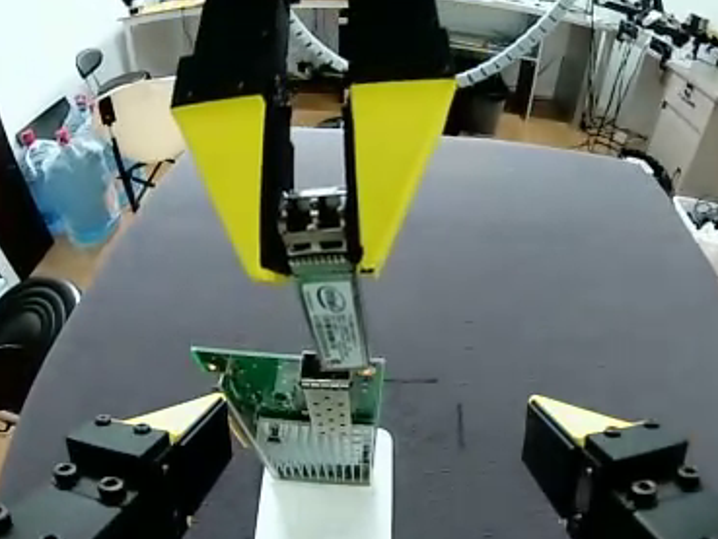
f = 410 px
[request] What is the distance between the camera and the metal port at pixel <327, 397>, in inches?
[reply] ~5.1 in
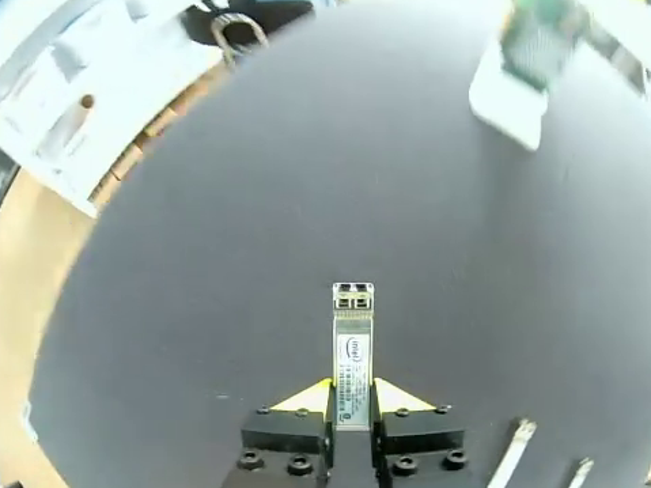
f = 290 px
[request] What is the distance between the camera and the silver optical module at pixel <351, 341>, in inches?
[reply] ~3.9 in
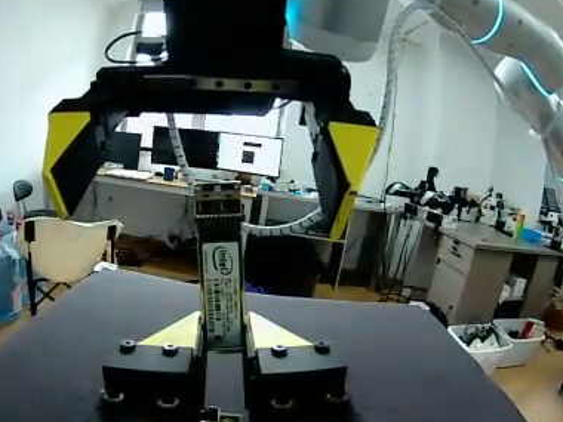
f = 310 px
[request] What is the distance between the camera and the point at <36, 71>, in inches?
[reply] ~67.3 in
